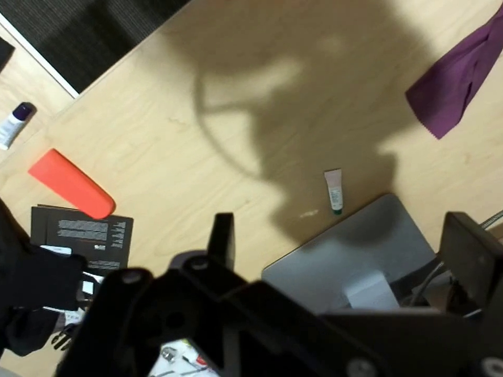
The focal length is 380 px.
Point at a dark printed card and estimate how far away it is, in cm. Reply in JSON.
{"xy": [88, 233], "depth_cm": 53.2}
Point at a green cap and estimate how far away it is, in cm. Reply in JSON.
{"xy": [337, 211], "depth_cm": 56.1}
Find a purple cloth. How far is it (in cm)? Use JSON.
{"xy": [454, 84], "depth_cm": 47.6}
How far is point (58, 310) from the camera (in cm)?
55.1
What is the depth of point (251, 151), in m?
0.502
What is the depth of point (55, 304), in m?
0.539
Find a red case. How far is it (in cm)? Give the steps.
Location: (73, 183)
Opposite edges: (64, 199), (85, 173)
Apparent span = √((85 - 64)² + (199 - 173)²) = 33 px
Physical span ≈ 4.3 cm
Distance = focal length · physical span / apparent span = 380 · 4.3 / 33 = 49.5 cm
